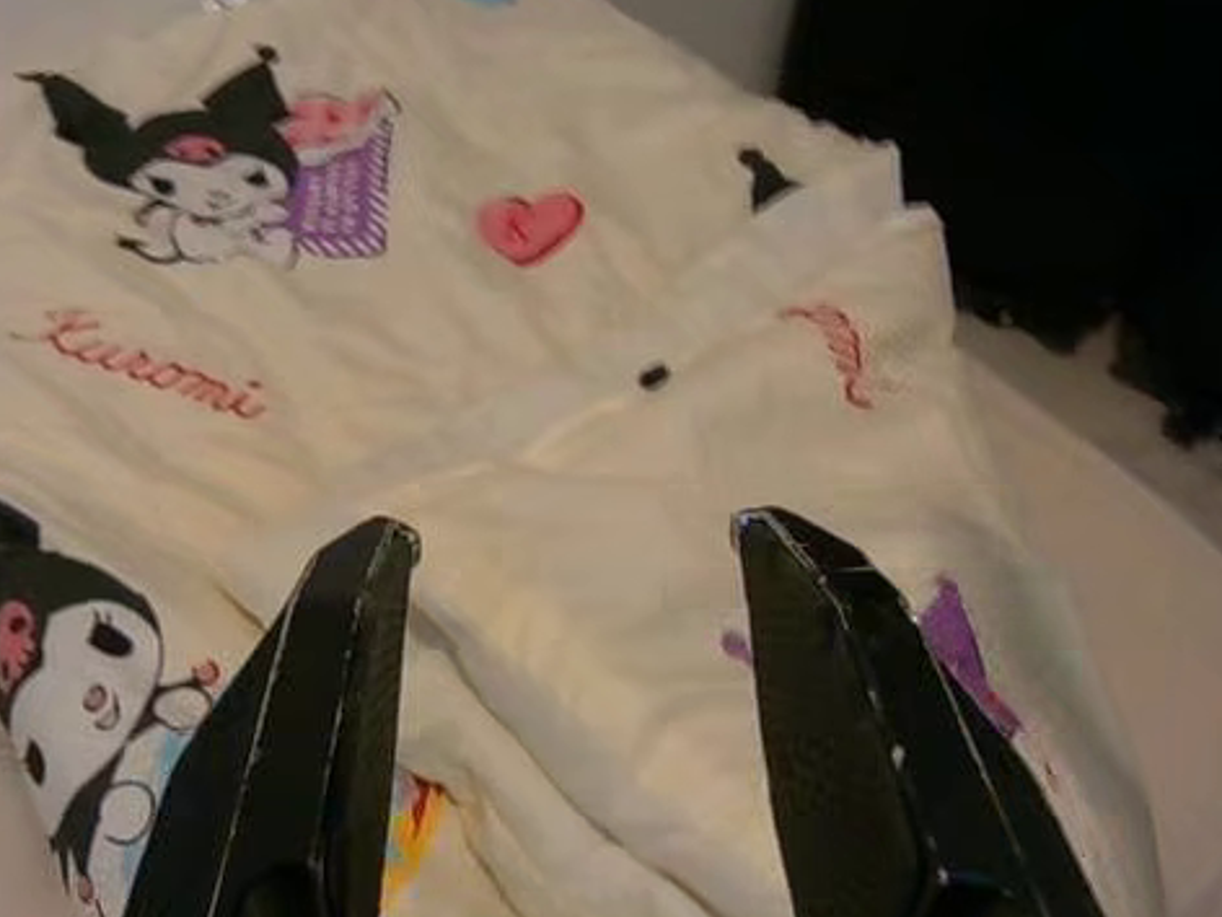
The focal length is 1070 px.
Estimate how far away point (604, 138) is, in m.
0.782
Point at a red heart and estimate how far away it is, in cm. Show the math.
Location: (521, 229)
Endpoints: (483, 235), (578, 225)
Size in the image = √((578 − 483)² + (235 − 225)²) = 96 px
Physical size ≈ 6.5 cm
Depth = focal length × physical size / size in the image = 1070 × 6.5 / 96 = 72.4 cm
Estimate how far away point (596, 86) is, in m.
0.815
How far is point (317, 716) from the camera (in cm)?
7.9
